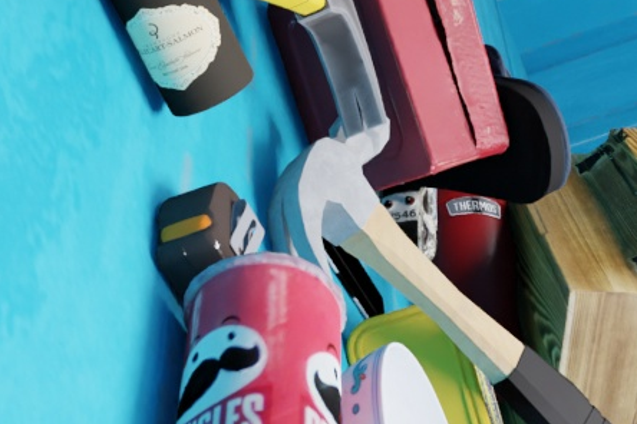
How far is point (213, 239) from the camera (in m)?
0.591
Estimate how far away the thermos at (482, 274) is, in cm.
110.9
